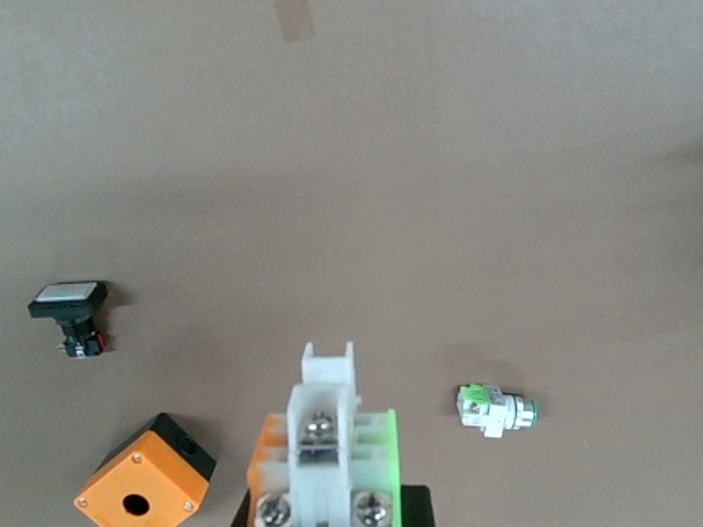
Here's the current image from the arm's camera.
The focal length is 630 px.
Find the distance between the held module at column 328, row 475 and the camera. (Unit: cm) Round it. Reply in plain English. The held module at column 328, row 475 appears at a camera distance of 12 cm.
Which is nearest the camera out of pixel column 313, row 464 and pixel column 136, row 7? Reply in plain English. Comparing pixel column 313, row 464 and pixel column 136, row 7, the smaller distance from the camera belongs to pixel column 313, row 464.
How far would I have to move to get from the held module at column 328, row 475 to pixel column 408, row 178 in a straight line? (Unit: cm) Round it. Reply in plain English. Pixel column 408, row 178 lies at a distance from the held module at column 328, row 475 of about 39 cm.
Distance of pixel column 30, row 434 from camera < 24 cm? Nope
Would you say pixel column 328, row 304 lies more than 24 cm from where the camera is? Yep
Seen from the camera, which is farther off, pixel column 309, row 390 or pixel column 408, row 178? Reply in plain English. In terms of distance to the camera, between pixel column 309, row 390 and pixel column 408, row 178 the larger belongs to pixel column 408, row 178.
